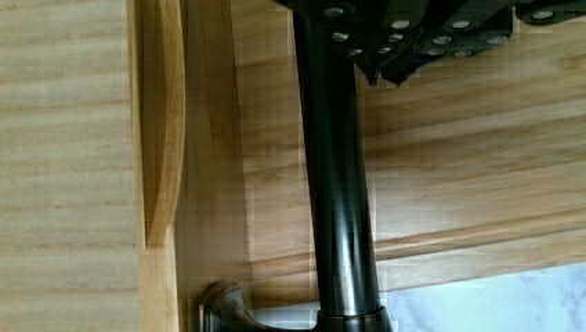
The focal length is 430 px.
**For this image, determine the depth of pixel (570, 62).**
20.6 centimetres

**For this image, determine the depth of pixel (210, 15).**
19.5 centimetres

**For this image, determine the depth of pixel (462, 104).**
21.0 centimetres

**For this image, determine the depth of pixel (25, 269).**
23.0 centimetres

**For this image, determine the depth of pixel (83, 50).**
23.9 centimetres

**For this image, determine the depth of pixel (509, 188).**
20.3 centimetres

